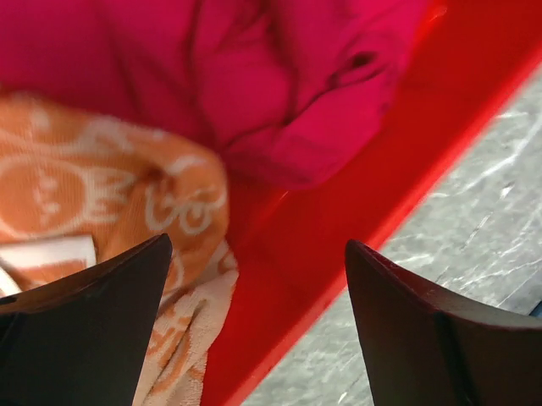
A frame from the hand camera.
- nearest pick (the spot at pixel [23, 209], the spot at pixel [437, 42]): The spot at pixel [23, 209]
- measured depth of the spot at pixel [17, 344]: 6 centimeters
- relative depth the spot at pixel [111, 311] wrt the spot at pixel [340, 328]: -24 centimeters
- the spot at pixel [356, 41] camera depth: 16 centimeters
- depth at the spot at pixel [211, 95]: 15 centimeters
